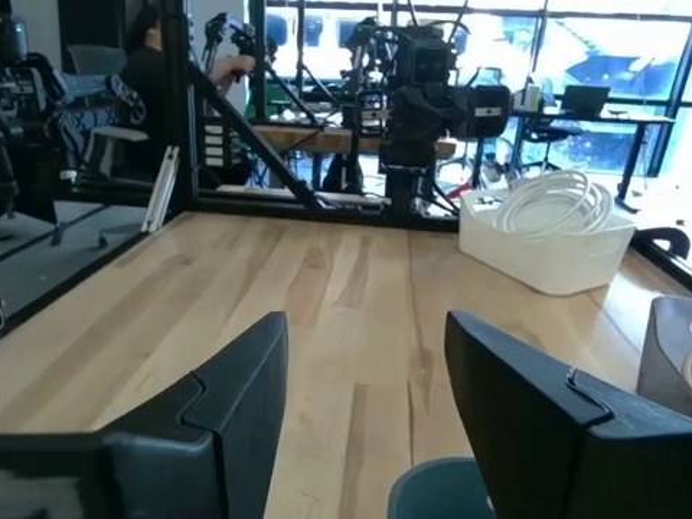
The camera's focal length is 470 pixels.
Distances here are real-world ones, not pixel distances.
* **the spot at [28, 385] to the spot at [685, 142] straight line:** 4.58 metres.
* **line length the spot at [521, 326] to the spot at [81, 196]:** 0.73 metres.
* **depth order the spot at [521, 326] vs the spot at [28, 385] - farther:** The spot at [521, 326].
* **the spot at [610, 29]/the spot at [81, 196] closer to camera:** The spot at [81, 196].
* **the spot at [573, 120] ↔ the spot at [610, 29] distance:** 0.78 metres.
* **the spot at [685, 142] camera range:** 3.74 metres.
